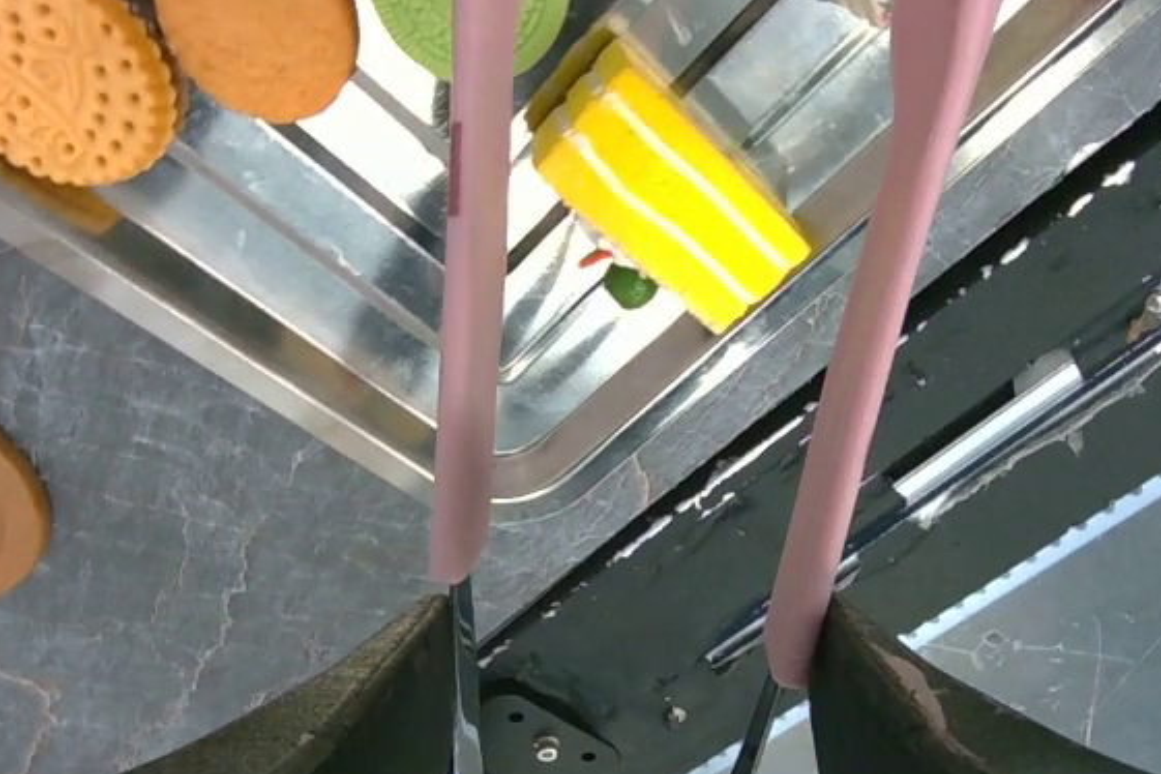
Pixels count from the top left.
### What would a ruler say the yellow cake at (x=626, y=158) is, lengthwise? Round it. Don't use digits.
seven centimetres

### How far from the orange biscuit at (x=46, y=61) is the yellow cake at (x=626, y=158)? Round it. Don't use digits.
thirteen centimetres

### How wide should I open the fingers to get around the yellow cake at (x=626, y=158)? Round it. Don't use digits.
three centimetres

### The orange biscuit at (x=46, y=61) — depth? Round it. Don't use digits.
nineteen centimetres

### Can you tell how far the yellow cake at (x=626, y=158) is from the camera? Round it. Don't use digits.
twenty centimetres

